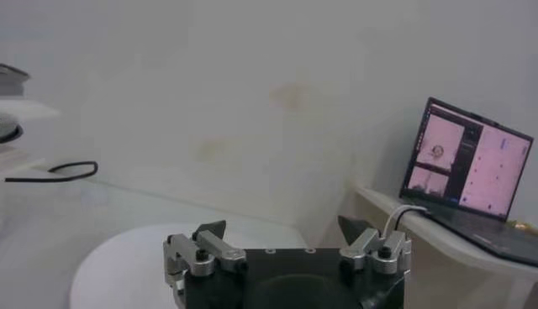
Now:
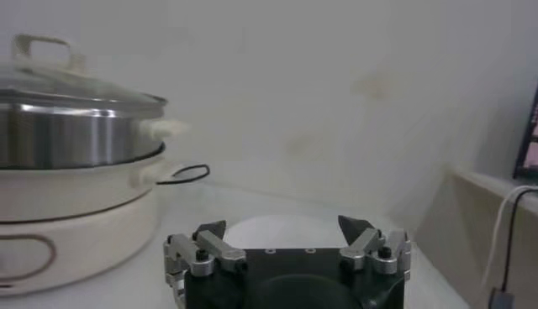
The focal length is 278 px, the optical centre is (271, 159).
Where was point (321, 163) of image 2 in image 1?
[230, 171]
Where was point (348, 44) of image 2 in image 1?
[267, 52]
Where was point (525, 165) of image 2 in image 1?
[409, 186]
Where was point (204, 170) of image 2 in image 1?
[91, 167]
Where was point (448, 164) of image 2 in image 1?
[350, 181]
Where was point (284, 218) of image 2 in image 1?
[179, 229]
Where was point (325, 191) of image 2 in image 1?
[232, 201]
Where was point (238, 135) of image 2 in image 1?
[139, 132]
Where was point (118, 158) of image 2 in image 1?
out of view
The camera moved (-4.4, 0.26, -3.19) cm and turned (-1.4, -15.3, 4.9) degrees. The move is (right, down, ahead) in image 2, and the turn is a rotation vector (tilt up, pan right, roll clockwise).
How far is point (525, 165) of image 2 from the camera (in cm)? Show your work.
In image 1: (409, 186)
Lens distortion: small
Corrected for the turn = (409, 186) rotated by (1.4, 15.3, -4.9) degrees = (520, 166)
Shift in x = 520 - 525 = -5 px, too small to triangulate
Depth ≈ 58.5 cm
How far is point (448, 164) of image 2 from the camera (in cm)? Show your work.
In image 1: (350, 181)
Lens distortion: small
Corrected for the turn = (350, 181) rotated by (1.4, 15.3, -4.9) degrees = (440, 165)
Shift in x = 440 - 448 = -8 px, too small to triangulate
Depth ≈ 69.3 cm
